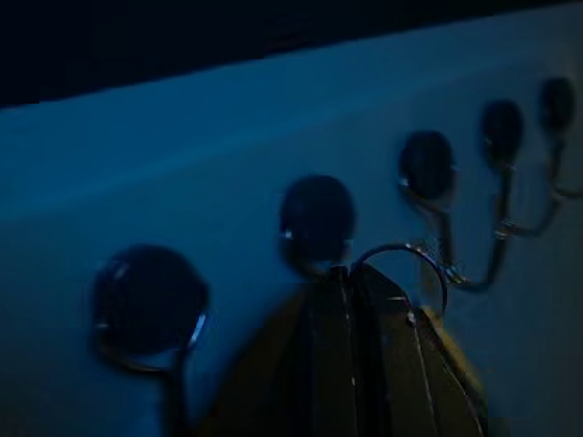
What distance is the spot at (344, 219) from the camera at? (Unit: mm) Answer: 124
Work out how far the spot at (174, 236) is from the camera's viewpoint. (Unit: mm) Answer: 104
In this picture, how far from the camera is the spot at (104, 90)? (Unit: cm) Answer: 9.8
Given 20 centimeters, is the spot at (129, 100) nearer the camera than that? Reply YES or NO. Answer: YES
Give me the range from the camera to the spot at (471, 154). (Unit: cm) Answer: 15.8
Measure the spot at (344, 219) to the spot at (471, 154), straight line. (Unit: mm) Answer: 55
